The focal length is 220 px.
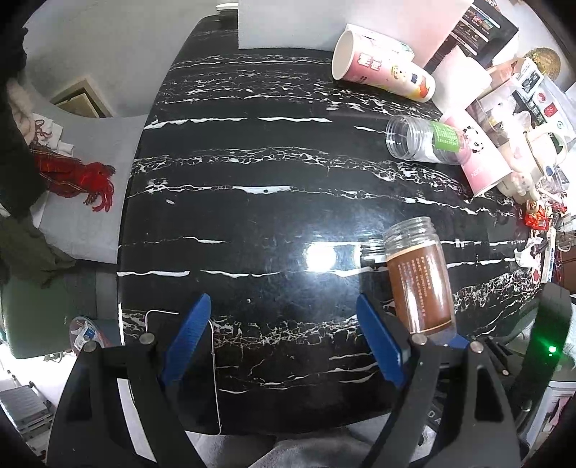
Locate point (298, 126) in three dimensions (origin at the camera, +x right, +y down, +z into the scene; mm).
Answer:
(18, -129, 251)

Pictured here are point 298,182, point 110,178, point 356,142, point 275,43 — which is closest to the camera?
point 298,182

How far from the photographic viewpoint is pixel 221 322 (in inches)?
7.60

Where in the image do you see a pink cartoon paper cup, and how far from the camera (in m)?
[382,68], 0.227 m

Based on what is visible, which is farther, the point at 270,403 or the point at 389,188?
the point at 389,188

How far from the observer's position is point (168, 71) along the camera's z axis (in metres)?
0.26

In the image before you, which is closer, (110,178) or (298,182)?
(298,182)

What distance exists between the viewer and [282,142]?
0.796 ft

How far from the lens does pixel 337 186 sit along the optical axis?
0.24m

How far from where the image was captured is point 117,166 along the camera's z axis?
1.671 ft

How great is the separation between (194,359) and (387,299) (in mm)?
208

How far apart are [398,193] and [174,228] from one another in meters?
0.26

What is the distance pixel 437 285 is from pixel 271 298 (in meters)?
0.15

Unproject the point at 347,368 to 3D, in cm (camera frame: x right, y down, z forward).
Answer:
(6.7, 14.4, 19.3)

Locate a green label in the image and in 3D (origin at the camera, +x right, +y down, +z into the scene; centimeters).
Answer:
(446, 138), at (20.7, -11.8, 20.9)

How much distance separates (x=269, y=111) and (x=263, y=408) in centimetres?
34.5

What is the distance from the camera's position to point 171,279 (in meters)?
0.20

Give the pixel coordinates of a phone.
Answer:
[187,371]

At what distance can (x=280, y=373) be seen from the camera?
18.6 centimetres

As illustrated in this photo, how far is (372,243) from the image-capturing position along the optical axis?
0.23 metres
